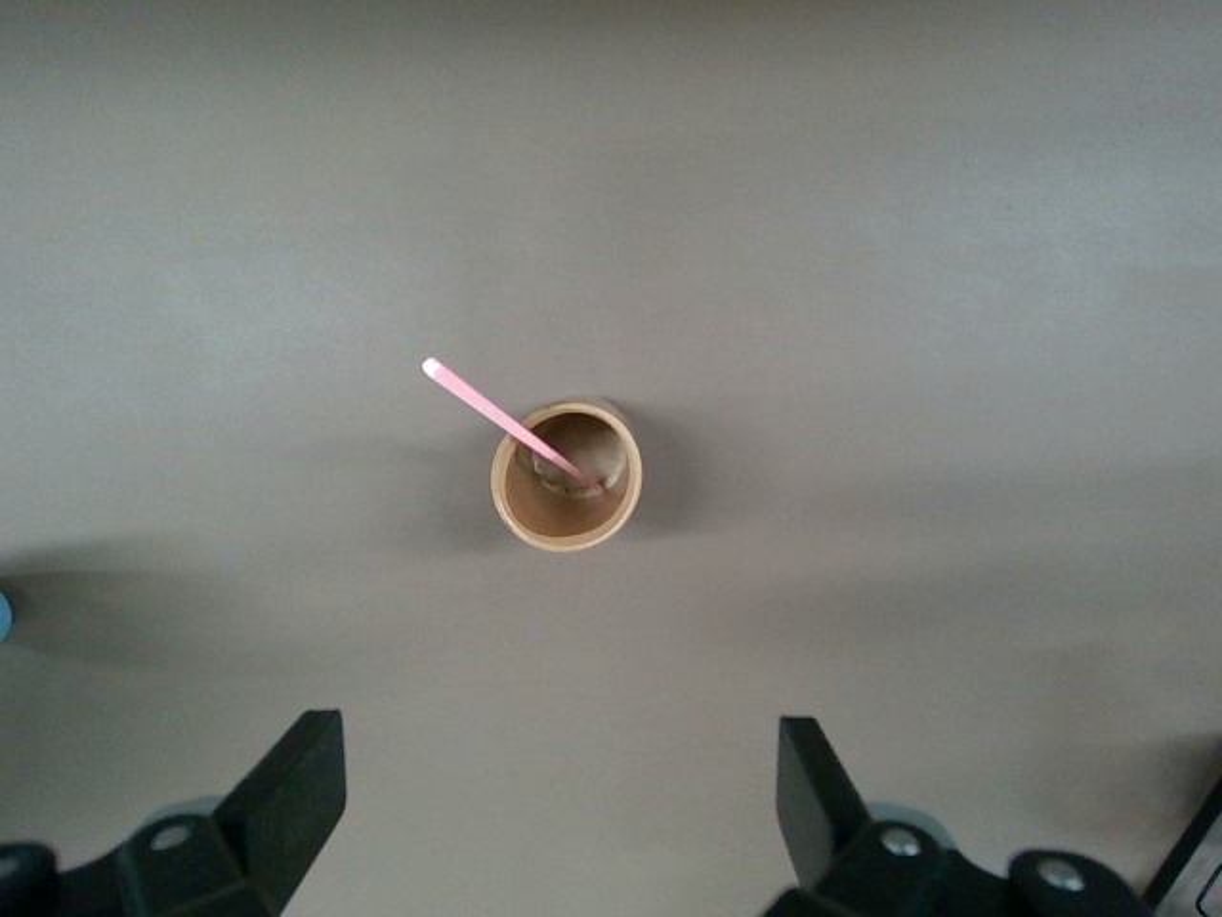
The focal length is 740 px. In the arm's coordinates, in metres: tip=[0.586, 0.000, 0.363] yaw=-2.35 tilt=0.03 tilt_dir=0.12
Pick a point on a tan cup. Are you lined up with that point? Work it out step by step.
Tan cup: at (558, 514)
Spot straight below the gripper: (601, 525)
Error right in the image ≈ -0.029 m
Error up in the image ≈ -0.003 m
Image right, in the arm's axes = (cos(yaw), sin(yaw)) = (cos(-2.35), sin(-2.35)) = (-0.703, -0.711)
Image up, in the arm's axes = (-sin(yaw), cos(yaw)) = (0.711, -0.703)
Move = error right × image right + error up × image up = -0.029 × (-0.703, -0.711) + (-0.003) × (0.711, -0.703) = (0.018, 0.023) m
Goal = tip + move = (0.586, 0.000) + (0.018, 0.023) = (0.604, 0.023) m
Distance to move = √(0.018² + 0.023²) = 0.029 m
Lined up (within 0.02 m)? 0.029 ≥ 0.02, so no
